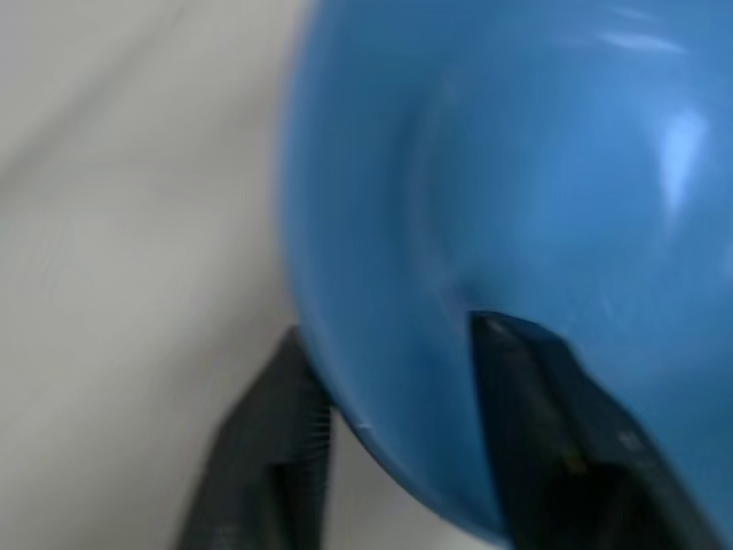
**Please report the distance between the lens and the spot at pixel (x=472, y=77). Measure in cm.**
10.6 centimetres

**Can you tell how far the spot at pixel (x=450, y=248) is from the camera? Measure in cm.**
10.9 centimetres

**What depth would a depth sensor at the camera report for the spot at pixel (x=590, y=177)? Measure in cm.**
11.7 centimetres

